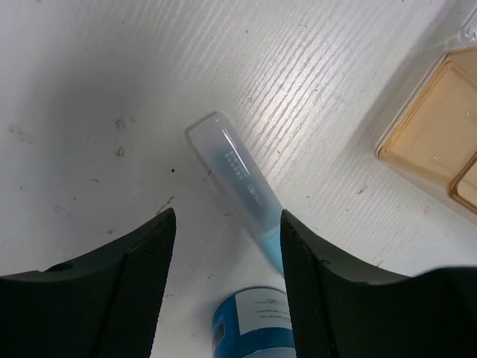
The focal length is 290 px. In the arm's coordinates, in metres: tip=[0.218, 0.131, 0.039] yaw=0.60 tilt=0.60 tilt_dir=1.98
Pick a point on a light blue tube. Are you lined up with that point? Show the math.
Light blue tube: pixel (237, 177)
Spot straight below the gripper: (221, 195)
Error right in the picture ≈ 0.010 m
Error up in the picture ≈ 0.010 m
Picture right, in the arm's axes = (cos(yaw), sin(yaw)) = (cos(0.60), sin(0.60)) = (0.825, 0.565)
Picture up, in the arm's axes = (-sin(yaw), cos(yaw)) = (-0.565, 0.825)
Move = error right × picture right + error up × picture up = 0.010 × (0.825, 0.565) + 0.010 × (-0.565, 0.825) = (0.003, 0.014) m
Goal = tip + move = (0.218, 0.131) + (0.003, 0.014) = (0.221, 0.145) m
Length of the move = √(0.003² + 0.014²) = 0.014 m
Lined up (within 0.02 m)? 0.014 < 0.02, so yes
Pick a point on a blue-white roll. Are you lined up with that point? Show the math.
Blue-white roll: pixel (253, 330)
Spot straight below the gripper: (221, 195)
Error right in the picture ≈ 0.015 m
Error up in the picture ≈ -0.070 m
Picture right, in the arm's axes = (cos(yaw), sin(yaw)) = (cos(0.60), sin(0.60)) = (0.825, 0.565)
Picture up, in the arm's axes = (-sin(yaw), cos(yaw)) = (-0.565, 0.825)
Move = error right × picture right + error up × picture up = 0.015 × (0.825, 0.565) + (-0.070) × (-0.565, 0.825) = (0.052, -0.049) m
Goal = tip + move = (0.218, 0.131) + (0.052, -0.049) = (0.270, 0.082) m
Length of the move = √(0.052² + (-0.049)²) = 0.071 m
Lined up (within 0.02 m)? 0.071 ≥ 0.02, so no
